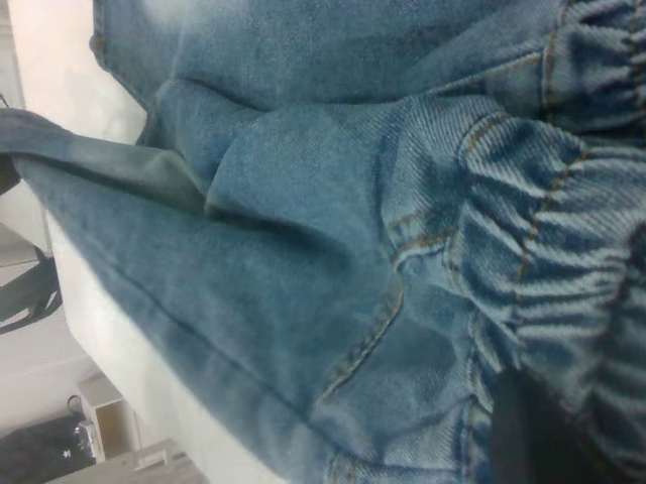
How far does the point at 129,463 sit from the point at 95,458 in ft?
5.888

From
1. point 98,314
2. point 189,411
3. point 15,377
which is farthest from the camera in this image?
point 15,377

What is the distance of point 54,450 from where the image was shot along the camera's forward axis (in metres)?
3.273

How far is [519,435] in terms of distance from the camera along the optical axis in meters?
0.098

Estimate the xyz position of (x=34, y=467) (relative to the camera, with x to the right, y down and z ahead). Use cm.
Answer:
(-147.1, 114.7, 322.3)

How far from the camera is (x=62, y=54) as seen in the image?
2.178ft

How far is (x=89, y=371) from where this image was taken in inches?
127.81

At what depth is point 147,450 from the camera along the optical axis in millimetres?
1780

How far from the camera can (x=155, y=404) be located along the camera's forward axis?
628 mm

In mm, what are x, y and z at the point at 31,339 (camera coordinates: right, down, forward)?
(-1336, 431, 2898)

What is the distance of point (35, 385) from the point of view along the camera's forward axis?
3.089 metres

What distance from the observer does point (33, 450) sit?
3.236 m

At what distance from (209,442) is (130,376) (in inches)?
8.15

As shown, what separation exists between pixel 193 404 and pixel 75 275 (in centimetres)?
36.9

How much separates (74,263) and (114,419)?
2.671m

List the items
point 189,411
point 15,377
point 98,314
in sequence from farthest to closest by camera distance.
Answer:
1. point 15,377
2. point 98,314
3. point 189,411

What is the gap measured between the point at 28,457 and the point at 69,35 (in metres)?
3.163

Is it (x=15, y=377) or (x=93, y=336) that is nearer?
(x=93, y=336)

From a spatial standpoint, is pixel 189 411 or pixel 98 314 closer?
pixel 189 411

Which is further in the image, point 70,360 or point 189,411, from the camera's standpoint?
point 70,360

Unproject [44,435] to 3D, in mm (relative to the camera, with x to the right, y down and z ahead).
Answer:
(-1439, 994, 3272)

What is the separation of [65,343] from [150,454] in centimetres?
152.0

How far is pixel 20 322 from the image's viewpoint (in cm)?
214.7
